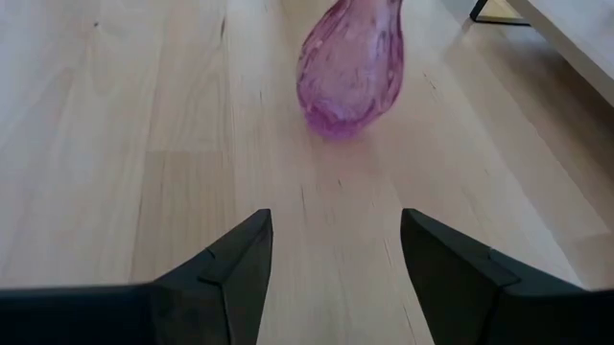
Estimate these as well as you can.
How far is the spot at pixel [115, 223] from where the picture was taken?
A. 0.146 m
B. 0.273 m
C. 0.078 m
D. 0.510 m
A.
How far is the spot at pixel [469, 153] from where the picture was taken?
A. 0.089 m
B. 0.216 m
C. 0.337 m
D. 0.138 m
B.
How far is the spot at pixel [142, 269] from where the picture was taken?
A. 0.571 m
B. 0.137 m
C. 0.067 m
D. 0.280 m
B.
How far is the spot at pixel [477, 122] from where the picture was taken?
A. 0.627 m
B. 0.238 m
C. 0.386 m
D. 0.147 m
B.
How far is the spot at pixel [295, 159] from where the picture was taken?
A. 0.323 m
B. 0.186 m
B.
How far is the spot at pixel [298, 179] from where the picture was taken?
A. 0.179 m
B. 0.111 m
A.
